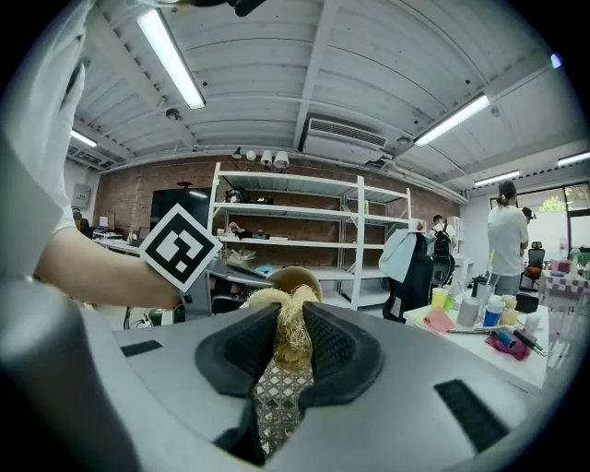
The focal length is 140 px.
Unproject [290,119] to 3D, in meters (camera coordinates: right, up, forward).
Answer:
(-0.036, 1.823, 1.841)

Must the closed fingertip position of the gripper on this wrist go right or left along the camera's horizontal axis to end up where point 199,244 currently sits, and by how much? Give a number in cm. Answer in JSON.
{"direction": "left", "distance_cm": 8.8}

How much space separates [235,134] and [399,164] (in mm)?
3586

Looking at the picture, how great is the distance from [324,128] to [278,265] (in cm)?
221.6

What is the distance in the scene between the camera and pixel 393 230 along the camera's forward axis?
2290mm

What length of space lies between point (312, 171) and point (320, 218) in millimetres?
891

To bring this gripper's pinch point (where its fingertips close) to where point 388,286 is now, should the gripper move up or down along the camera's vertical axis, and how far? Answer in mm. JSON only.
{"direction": "down", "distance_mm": 925}

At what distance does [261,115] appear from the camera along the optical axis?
1759 mm

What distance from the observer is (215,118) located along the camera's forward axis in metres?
1.703

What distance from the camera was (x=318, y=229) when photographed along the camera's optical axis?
2363mm

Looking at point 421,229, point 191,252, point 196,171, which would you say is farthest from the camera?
point 196,171

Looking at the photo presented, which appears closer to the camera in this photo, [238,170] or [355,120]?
[355,120]

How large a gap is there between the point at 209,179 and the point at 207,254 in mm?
2759

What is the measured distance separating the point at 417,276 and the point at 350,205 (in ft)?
6.147

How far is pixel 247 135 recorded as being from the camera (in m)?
2.242

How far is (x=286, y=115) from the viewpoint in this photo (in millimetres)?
1766

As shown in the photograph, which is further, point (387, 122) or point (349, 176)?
point (349, 176)

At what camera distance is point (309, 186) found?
2.010 metres

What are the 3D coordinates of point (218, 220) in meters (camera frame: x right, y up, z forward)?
(-1.265, 0.226, 2.175)

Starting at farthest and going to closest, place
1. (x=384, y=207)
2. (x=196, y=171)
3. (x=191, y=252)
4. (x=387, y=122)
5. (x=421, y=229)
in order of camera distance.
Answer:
(x=384, y=207) → (x=196, y=171) → (x=421, y=229) → (x=387, y=122) → (x=191, y=252)

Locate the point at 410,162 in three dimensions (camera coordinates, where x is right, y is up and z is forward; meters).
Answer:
(2.672, 1.629, 2.401)

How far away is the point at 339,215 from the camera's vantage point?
176.6 centimetres

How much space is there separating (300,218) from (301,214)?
0.321 meters

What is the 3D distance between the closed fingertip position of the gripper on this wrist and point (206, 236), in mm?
99

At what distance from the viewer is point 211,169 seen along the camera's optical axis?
2244 mm

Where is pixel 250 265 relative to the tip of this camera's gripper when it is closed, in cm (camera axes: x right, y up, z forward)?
(-61.5, -40.8, 183.9)

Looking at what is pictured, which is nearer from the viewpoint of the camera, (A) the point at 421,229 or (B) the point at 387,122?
(B) the point at 387,122
